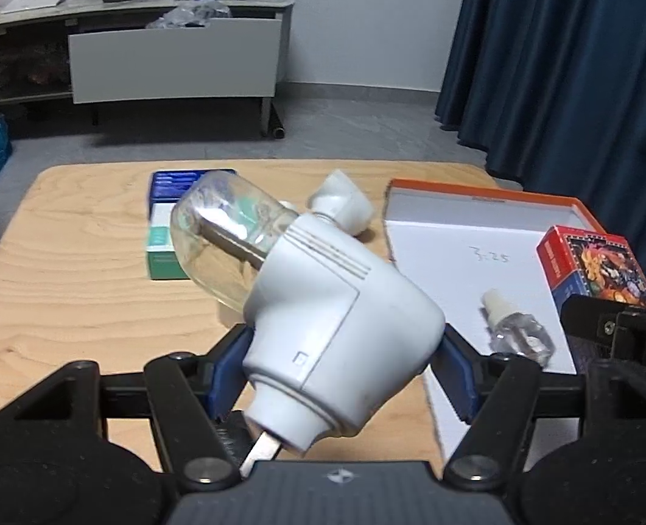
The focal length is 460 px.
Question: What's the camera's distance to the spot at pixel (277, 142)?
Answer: approximately 1.38 metres

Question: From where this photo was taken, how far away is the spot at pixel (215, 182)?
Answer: approximately 0.14 metres

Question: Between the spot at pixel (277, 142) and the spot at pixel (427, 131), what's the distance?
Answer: approximately 0.59 metres

